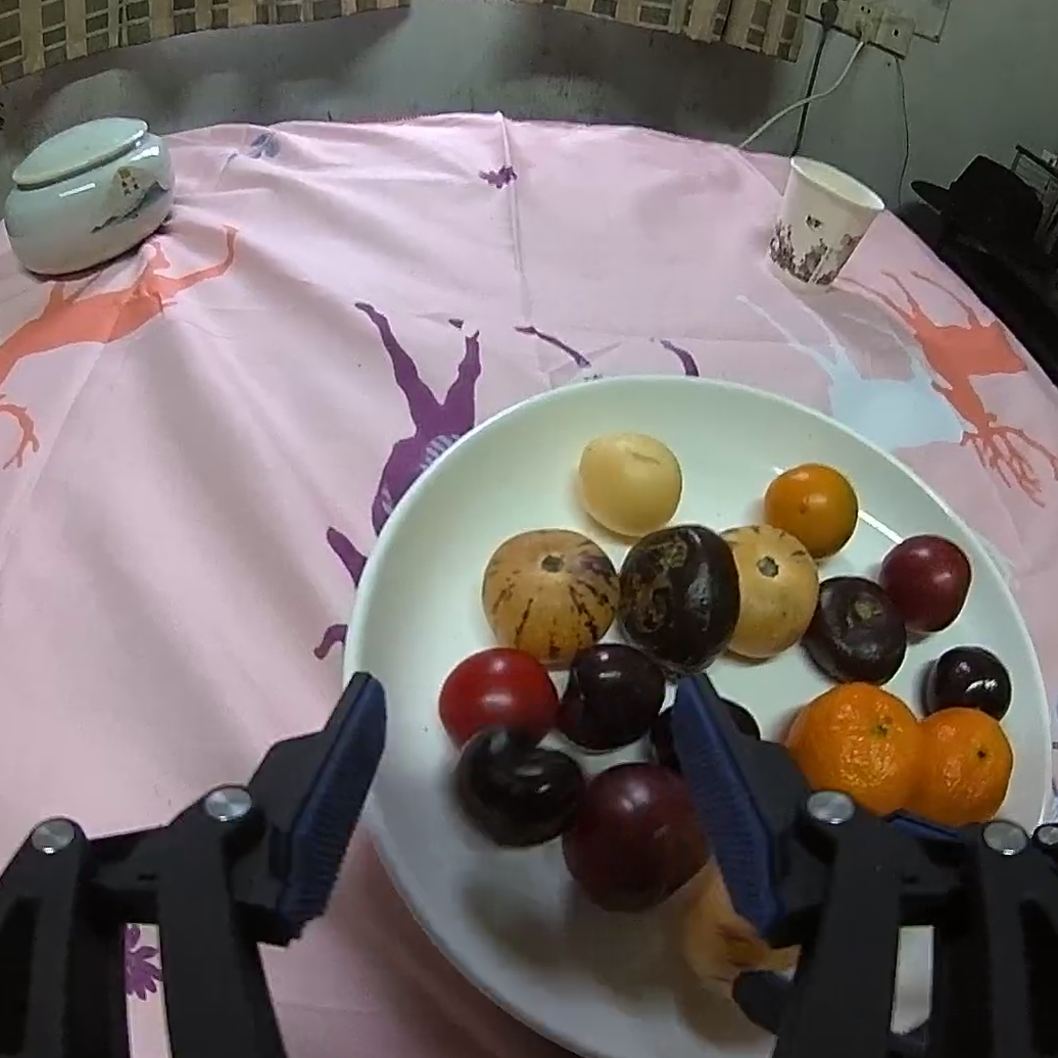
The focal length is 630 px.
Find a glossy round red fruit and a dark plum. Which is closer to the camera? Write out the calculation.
Glossy round red fruit: at (501, 687), depth ≈ 16.5 cm
Dark plum: at (518, 794), depth ≈ 14.2 cm
Compare the depths: 14.2 < 16.5
Answer: dark plum
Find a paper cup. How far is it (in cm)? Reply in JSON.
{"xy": [824, 218], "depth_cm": 34.6}
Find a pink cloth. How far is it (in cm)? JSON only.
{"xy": [69, 559], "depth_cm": 20.2}
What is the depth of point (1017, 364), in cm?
37.0
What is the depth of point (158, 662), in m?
0.185
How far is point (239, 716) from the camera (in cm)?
17.7
